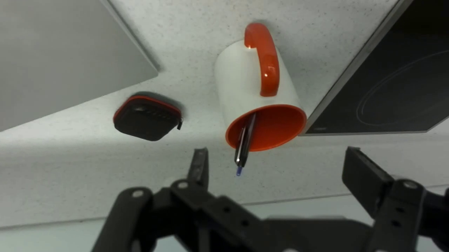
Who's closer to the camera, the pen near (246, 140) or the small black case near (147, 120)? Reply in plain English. Comparing the pen near (246, 140) and the small black case near (147, 120), the smaller distance from the camera belongs to the pen.
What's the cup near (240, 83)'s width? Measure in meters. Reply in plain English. To grasp the cup near (240, 83), the gripper must open about 0.075 m.
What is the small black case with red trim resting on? The pale speckled countertop.
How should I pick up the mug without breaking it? Grip it gently but firmly.
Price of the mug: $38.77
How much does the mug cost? $38.77
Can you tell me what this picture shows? A white mug with an orange handle and interior lies on its side on a pale speckled counter with a pen in its mouth, near a small black case with red trim, a flat grey panel and a black cooktop-like surface, with dark gripper fingers at the bottom.
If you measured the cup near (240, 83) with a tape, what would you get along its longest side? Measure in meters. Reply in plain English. The real-world length of the cup near (240, 83) comes to approximately 0.124 m.
